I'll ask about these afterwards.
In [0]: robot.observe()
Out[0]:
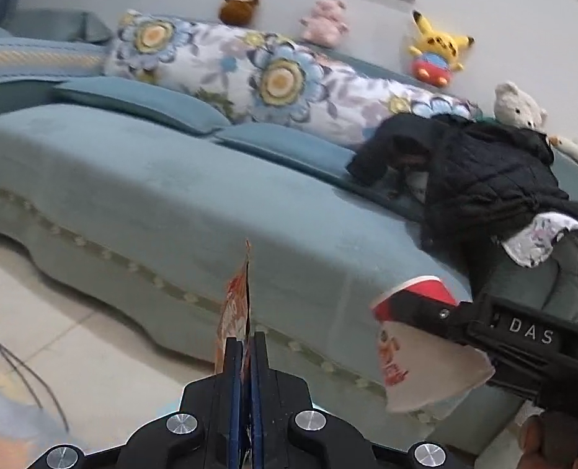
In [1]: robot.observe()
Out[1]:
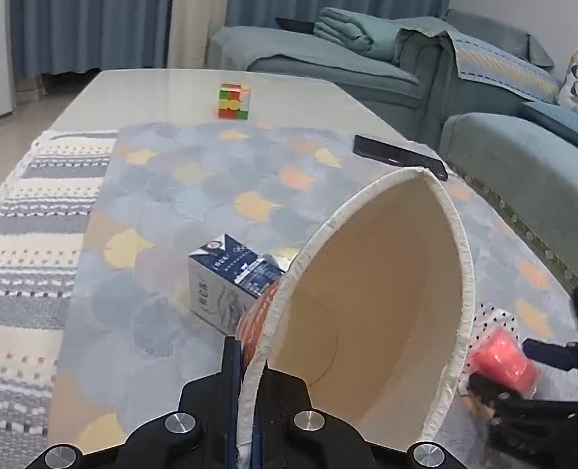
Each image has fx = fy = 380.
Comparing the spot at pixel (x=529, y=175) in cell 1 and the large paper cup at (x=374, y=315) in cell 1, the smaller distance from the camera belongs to the large paper cup at (x=374, y=315) in cell 1.
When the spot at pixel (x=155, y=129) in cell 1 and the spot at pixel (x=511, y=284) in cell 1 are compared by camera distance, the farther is the spot at pixel (x=155, y=129) in cell 1.
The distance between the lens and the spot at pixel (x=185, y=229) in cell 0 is 29.5 inches.
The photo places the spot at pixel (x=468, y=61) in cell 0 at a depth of 50.4 inches.
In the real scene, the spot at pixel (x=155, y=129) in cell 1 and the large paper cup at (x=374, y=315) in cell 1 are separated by 20.5 inches, point to point.
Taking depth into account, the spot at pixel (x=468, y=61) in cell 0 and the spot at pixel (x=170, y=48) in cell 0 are 45.2 inches apart.
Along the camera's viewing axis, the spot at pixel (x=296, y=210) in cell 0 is 31.6 inches out.
